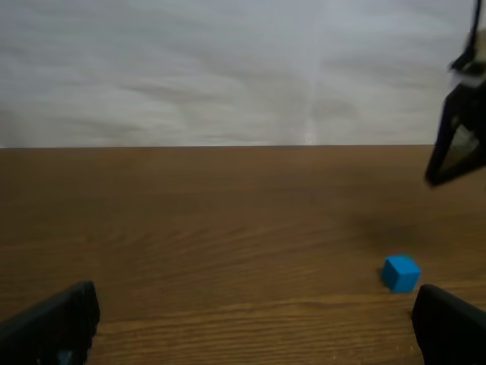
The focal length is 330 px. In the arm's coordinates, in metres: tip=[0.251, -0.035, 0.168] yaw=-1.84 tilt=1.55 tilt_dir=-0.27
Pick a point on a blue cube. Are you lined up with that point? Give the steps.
Blue cube: at (401, 273)
Spot straight below the gripper: below the picture
Error right in the picture: about 0.153 m
Error up in the picture: about 0.195 m
Picture right, in the arm's axes = (cos(yaw), sin(yaw)) = (cos(-1.84), sin(-1.84)) = (-0.266, -0.964)
Picture up, in the arm's axes = (-sin(yaw), cos(yaw)) = (0.964, -0.266)
Move = error right * picture right + error up * picture up = 0.153 * (-0.266, -0.964) + 0.195 * (0.964, -0.266) = (0.147, -0.199) m
Goal = tip + move = (0.251, -0.035) + (0.147, -0.199) = (0.398, -0.234) m
Distance to move = sqrt(0.147^2 + (-0.199)^2) = 0.247 m
Lined up (within 0.02 m)? 0.247 >= 0.02, so no
